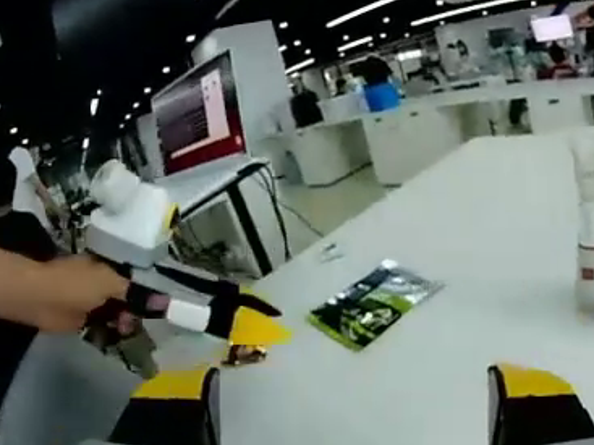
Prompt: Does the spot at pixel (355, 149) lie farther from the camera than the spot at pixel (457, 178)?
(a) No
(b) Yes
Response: (b)

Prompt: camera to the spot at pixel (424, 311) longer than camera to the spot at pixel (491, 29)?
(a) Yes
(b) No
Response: (b)

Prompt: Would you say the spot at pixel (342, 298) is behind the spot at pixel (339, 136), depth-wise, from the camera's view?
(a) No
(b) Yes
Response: (a)

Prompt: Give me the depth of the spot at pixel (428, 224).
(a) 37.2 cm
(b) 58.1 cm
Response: (b)

